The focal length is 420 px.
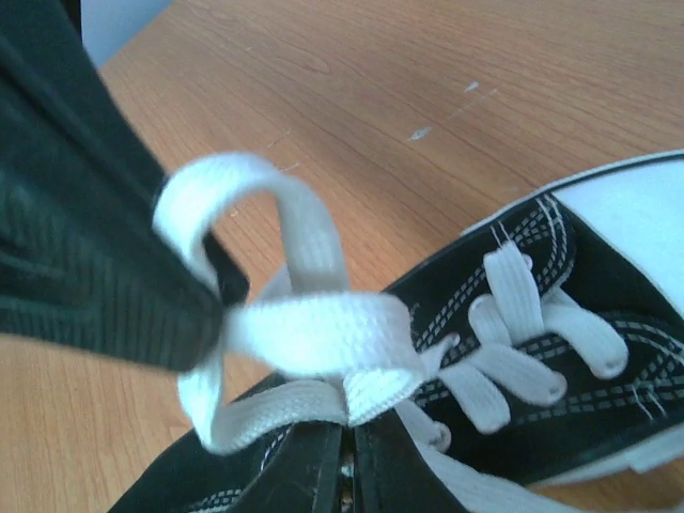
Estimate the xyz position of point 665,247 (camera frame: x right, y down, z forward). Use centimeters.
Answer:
(9.0, -0.2, 11.5)

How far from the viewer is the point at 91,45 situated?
50.5cm

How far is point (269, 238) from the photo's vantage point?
9.36 inches

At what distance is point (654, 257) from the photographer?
0.115m

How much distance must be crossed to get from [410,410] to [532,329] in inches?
1.53

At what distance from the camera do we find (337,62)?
11.42 inches

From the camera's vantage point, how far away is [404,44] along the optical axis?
10.56 inches

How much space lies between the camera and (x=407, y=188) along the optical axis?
0.213 metres

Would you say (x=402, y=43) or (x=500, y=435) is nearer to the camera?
(x=500, y=435)

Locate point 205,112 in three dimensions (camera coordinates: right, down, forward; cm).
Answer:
(-11.0, -11.5, 33.4)

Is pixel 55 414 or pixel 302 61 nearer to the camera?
pixel 55 414

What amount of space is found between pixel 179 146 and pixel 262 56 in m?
0.100

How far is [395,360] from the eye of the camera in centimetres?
6.2

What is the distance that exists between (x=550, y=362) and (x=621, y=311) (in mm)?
24

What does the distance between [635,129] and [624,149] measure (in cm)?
1.1

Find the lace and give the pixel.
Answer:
(369, 374)

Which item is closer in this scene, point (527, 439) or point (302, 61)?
point (527, 439)

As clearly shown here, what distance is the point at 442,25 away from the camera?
0.261m
